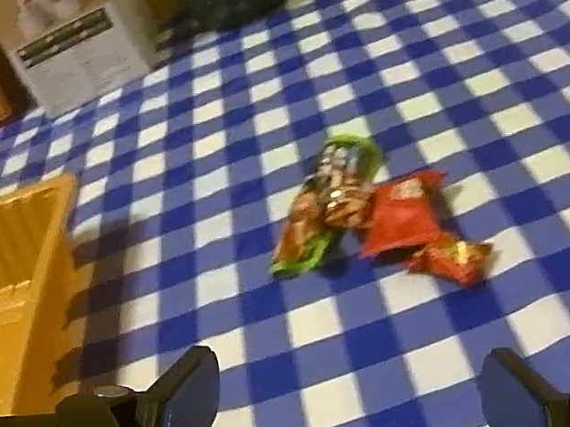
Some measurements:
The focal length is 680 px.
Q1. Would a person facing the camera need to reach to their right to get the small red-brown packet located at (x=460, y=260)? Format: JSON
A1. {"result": "no"}

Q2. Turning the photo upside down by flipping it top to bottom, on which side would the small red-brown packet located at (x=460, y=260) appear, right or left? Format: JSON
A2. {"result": "right"}

